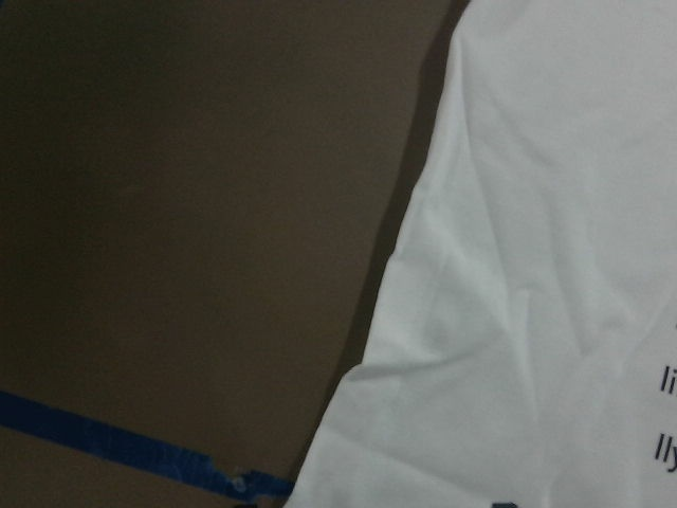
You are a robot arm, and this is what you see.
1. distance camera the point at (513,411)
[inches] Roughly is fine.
7 in
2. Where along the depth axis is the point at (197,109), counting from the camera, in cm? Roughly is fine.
17 cm
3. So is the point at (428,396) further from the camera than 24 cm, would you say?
No
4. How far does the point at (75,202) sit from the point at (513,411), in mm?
165 mm
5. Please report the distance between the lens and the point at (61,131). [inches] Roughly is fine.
6 in
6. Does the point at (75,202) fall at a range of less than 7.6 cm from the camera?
No
